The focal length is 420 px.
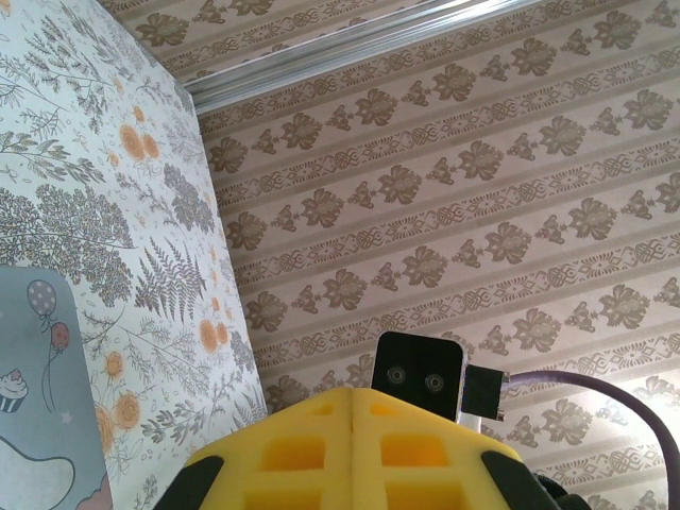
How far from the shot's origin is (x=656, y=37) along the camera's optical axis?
0.66 meters

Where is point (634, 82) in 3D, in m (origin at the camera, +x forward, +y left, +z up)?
(0.657, -0.467, 0.278)

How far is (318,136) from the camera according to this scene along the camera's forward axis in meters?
0.71

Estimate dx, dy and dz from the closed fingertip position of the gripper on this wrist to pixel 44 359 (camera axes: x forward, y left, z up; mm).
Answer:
(86, 133, -11)

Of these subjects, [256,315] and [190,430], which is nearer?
[190,430]

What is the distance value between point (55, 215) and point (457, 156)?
56.2 centimetres

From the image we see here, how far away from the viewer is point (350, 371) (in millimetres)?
660

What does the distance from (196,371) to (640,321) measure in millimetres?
635

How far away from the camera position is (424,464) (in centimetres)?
7.3

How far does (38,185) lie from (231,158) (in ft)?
1.44

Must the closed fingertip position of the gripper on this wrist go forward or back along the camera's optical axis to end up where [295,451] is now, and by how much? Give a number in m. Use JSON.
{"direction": "back", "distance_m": 0.021}

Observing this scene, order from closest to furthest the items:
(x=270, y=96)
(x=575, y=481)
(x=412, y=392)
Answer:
1. (x=412, y=392)
2. (x=575, y=481)
3. (x=270, y=96)

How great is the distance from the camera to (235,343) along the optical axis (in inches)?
22.67

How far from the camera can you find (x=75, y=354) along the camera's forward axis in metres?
0.20

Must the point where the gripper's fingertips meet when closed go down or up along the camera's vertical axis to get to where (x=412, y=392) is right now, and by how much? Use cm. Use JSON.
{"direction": "down", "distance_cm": 2.2}

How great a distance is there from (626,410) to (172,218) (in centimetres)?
69.5

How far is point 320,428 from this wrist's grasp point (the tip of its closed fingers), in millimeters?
22

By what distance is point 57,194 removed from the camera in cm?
32.1

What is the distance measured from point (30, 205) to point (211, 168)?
17.79 inches

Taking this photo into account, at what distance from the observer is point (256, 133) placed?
72.5 centimetres

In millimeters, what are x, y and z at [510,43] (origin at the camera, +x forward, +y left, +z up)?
(688, -280, 357)

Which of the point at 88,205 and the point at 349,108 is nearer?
the point at 88,205

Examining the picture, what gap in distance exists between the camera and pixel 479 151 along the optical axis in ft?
2.21

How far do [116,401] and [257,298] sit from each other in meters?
0.38

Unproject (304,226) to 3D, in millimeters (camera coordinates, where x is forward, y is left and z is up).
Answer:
(696, 66, 48)

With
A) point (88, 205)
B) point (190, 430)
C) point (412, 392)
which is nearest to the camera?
point (412, 392)

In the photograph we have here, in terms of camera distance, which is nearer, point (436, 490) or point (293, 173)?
point (436, 490)
